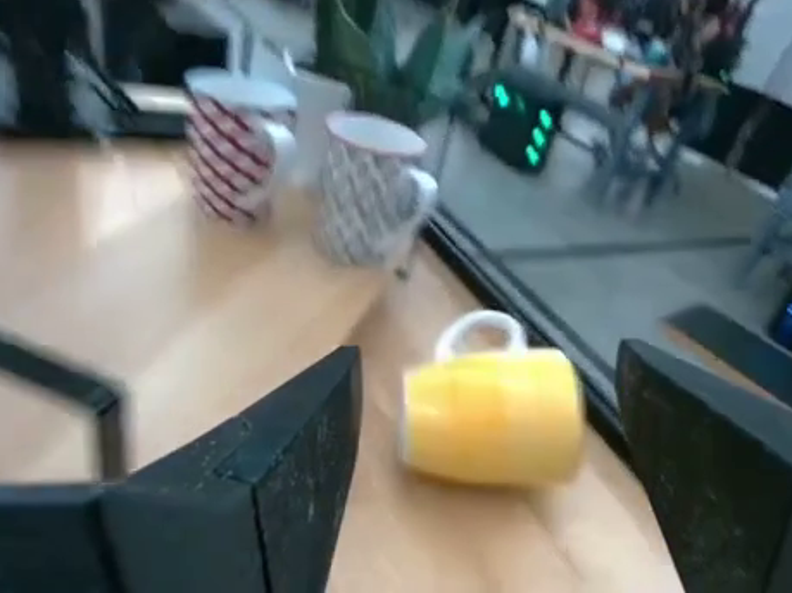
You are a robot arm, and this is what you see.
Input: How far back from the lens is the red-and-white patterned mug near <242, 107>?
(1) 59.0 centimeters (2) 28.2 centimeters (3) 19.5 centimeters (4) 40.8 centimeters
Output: 4
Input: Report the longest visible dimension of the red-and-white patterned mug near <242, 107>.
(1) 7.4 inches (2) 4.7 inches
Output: 2
